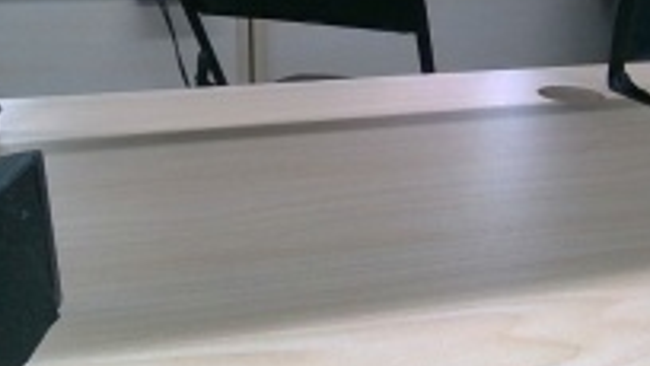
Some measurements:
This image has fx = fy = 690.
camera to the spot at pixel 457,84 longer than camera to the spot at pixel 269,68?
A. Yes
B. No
B
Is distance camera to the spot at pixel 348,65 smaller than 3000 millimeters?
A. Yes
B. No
A
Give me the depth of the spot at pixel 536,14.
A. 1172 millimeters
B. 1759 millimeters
B
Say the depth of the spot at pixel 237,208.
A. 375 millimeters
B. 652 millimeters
A
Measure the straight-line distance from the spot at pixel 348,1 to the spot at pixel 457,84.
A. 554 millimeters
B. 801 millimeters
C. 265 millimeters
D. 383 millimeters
A
